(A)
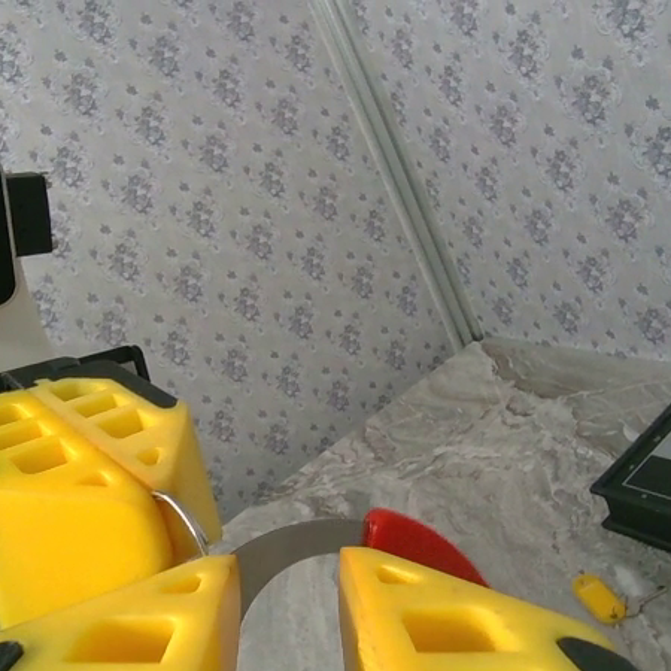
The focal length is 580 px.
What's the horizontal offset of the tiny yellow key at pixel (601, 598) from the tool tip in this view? 23.9 centimeters right.
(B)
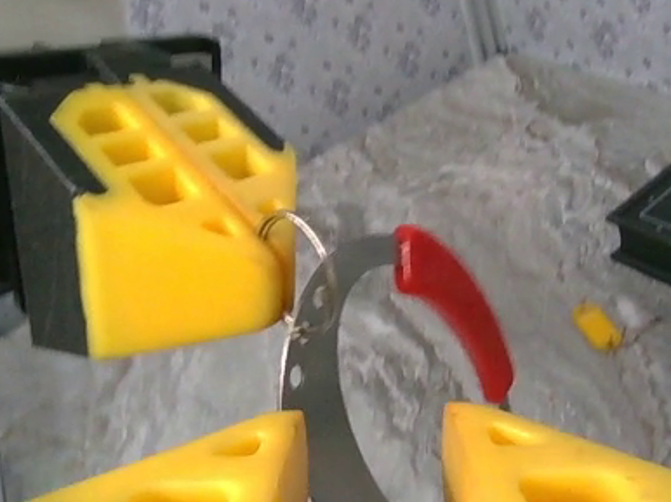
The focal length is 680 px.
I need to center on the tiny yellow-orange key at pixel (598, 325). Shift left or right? Right.
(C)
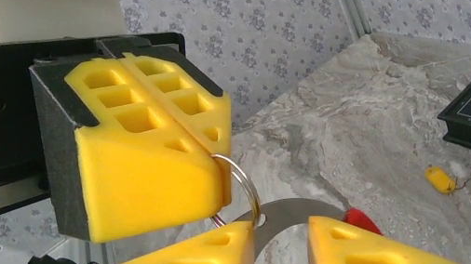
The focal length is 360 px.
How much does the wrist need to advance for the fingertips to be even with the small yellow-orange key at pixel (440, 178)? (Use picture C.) 29.7 centimeters.
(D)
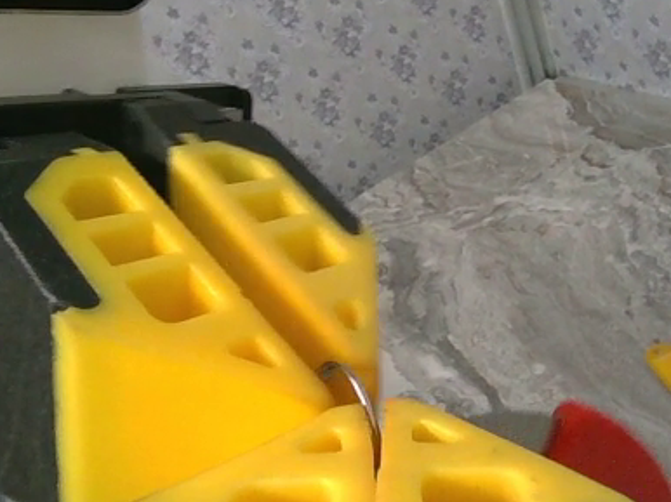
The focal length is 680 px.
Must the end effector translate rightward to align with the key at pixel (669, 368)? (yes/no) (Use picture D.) Yes.
